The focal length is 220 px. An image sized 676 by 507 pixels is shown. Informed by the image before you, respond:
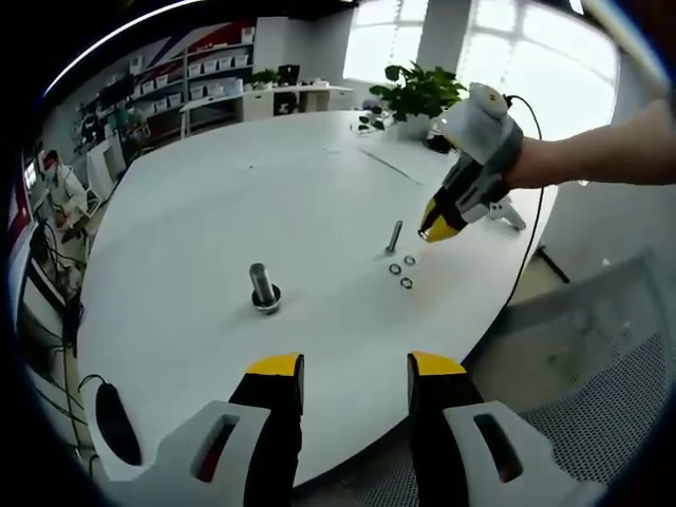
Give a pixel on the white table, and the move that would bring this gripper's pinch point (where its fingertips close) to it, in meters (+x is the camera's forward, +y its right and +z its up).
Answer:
[211,212], offset (0.246, -0.270, 0.135)

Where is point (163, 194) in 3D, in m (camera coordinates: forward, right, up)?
(0.405, -0.480, 0.157)

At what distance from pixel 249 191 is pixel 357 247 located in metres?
0.270

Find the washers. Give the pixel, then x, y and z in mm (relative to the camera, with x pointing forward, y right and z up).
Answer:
(407, 283), at (313, 80, -39)

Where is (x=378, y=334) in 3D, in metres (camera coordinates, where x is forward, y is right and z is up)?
(0.255, 0.033, -0.093)

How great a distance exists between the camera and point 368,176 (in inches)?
20.74

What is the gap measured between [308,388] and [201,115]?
568.9 cm

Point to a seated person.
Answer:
(64, 196)

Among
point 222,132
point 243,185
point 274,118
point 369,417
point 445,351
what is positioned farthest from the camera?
point 274,118

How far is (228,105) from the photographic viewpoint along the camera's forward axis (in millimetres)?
3584

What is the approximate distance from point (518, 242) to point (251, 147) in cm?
81.8

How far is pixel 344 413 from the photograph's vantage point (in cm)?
18.7

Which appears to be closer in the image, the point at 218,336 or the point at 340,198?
the point at 218,336

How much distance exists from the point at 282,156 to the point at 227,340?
0.515 meters

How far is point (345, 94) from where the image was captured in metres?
2.614

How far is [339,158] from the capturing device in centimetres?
58.7

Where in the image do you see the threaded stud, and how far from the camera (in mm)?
[262,284], 223 mm

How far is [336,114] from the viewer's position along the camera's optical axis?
3.416 feet

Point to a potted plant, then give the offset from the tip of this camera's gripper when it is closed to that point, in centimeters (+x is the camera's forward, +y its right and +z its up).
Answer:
(419, 93), offset (56.3, 27.6, 69.8)

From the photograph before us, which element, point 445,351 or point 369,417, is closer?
point 369,417

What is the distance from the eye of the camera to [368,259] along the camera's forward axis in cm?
33.6

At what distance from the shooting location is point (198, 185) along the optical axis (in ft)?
1.433
